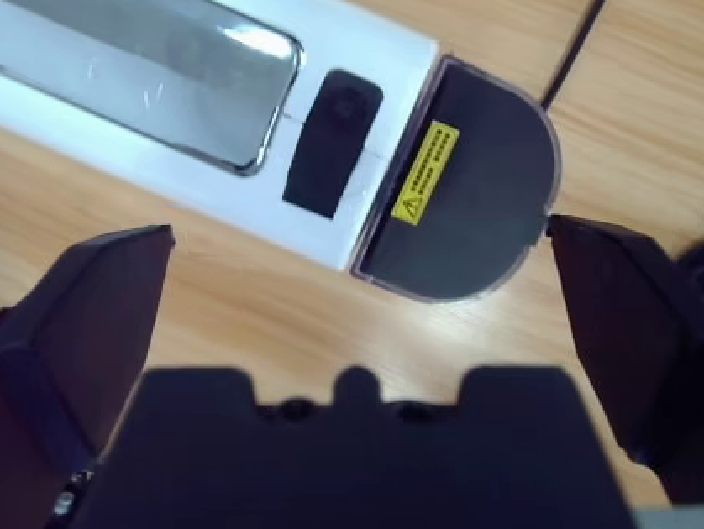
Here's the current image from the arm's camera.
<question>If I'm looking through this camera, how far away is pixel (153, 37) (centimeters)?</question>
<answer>16 centimeters.</answer>
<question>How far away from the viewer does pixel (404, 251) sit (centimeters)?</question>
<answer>22 centimeters.</answer>
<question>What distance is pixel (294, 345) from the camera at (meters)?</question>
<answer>0.41 meters.</answer>
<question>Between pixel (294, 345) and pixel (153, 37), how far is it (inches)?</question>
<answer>11 inches.</answer>
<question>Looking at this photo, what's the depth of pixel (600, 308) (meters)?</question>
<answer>0.10 meters.</answer>
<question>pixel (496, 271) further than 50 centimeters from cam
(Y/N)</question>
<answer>N.</answer>
